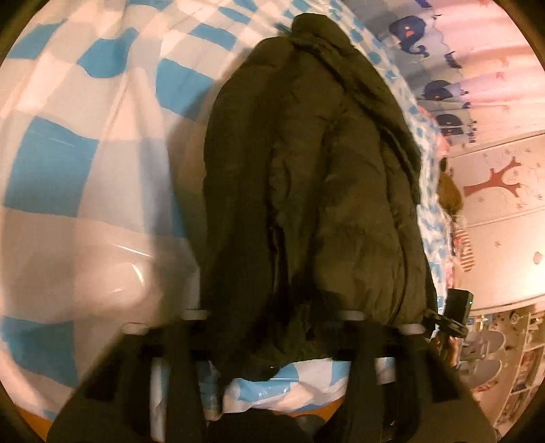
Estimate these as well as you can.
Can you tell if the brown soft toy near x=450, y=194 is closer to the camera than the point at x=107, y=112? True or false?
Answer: False.
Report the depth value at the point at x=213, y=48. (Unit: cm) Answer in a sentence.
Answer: Seen from the camera, the point at x=213, y=48 lies at a depth of 15.0 cm.
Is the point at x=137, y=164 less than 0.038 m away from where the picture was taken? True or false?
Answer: False.
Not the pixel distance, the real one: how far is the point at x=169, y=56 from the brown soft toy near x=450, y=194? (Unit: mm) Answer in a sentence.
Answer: The distance of the point at x=169, y=56 from the brown soft toy near x=450, y=194 is about 1566 mm.
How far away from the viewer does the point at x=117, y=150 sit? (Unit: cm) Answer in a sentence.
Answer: The point at x=117, y=150 appears at a camera distance of 8.4 cm.
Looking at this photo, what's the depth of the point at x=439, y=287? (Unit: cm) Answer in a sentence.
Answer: The estimated depth of the point at x=439, y=287 from the camera is 63.9 cm.
